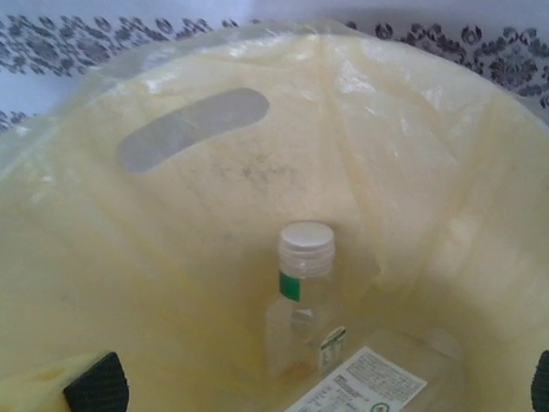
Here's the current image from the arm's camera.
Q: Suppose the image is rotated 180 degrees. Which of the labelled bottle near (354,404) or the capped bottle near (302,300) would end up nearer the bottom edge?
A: the capped bottle
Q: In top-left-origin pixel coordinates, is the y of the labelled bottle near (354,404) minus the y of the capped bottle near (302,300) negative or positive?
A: positive
